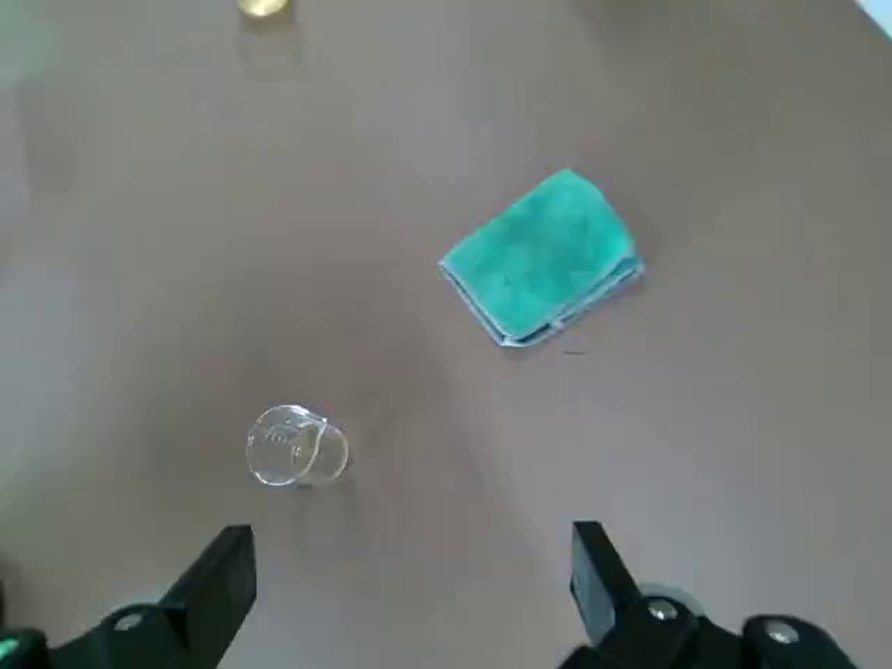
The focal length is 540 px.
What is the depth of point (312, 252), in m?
0.533
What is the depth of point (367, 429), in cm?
46.9
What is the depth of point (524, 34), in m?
0.564
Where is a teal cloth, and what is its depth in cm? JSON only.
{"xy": [531, 271], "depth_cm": 46.8}
